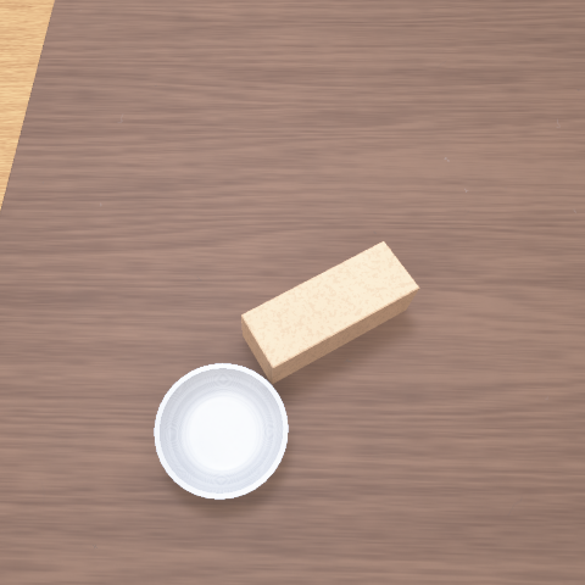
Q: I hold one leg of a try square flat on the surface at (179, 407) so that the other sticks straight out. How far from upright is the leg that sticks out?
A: approximately 46°
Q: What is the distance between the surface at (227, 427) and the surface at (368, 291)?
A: approximately 123 mm
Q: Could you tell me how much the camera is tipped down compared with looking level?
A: approximately 65°
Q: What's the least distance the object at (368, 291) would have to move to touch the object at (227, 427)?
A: approximately 4 mm
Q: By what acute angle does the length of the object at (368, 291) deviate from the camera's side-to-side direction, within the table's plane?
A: approximately 31°
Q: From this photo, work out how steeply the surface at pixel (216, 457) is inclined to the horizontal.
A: approximately 0°
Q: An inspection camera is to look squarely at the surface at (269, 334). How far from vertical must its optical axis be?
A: approximately 0°
